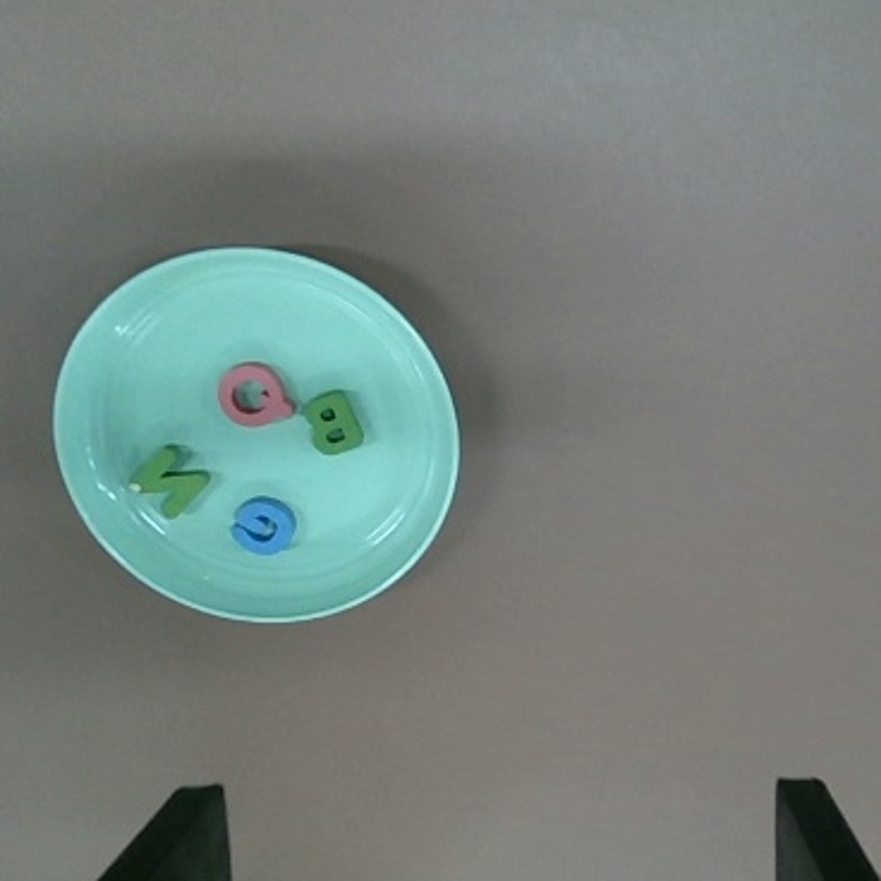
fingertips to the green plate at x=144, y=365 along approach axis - 0.313 m
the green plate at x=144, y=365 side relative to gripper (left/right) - left
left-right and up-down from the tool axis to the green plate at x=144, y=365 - left by 0.197 m, then up by 0.071 m
